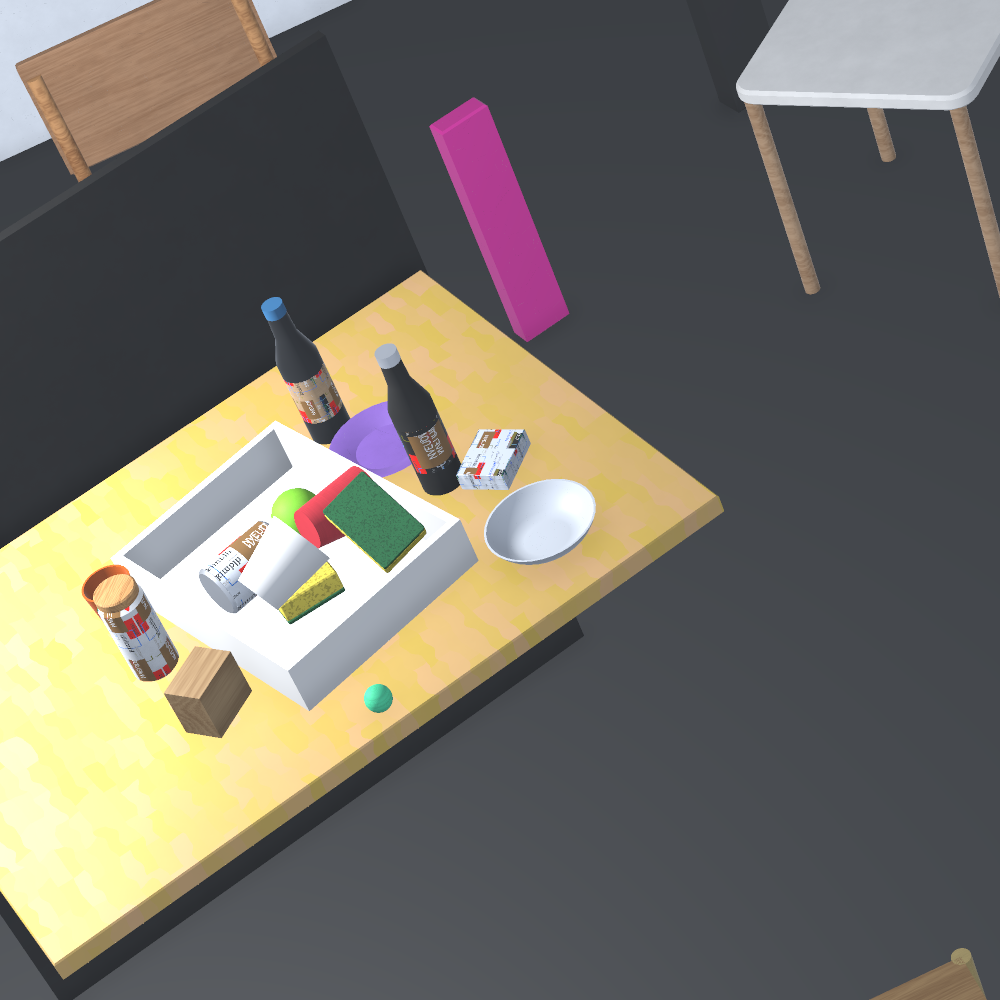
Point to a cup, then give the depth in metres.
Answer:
[281,564], 3.618 metres

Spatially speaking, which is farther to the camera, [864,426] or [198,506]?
[864,426]

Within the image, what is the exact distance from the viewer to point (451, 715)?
181.79 inches

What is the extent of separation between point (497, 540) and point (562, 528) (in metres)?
0.09

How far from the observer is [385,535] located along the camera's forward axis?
361.6 cm

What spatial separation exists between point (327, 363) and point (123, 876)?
0.93 meters

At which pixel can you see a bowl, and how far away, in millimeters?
[540, 521], 3677 millimeters

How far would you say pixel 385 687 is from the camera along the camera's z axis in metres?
3.50

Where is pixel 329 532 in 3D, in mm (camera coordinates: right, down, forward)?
(-219, 42, 3663)

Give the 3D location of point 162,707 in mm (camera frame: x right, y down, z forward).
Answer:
(-432, 266, 3655)

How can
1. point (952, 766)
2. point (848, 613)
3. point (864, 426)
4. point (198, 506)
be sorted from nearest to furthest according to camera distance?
point (198, 506) → point (952, 766) → point (848, 613) → point (864, 426)

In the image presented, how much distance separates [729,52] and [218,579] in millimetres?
2259

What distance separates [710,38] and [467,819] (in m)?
1.82

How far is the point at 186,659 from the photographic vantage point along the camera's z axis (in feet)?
11.79

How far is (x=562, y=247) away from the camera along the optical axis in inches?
216.70

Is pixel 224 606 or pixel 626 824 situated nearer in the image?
pixel 224 606

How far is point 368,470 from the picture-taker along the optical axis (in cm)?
375.1

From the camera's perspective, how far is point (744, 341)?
5.12 metres

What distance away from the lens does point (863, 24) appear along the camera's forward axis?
4896 millimetres
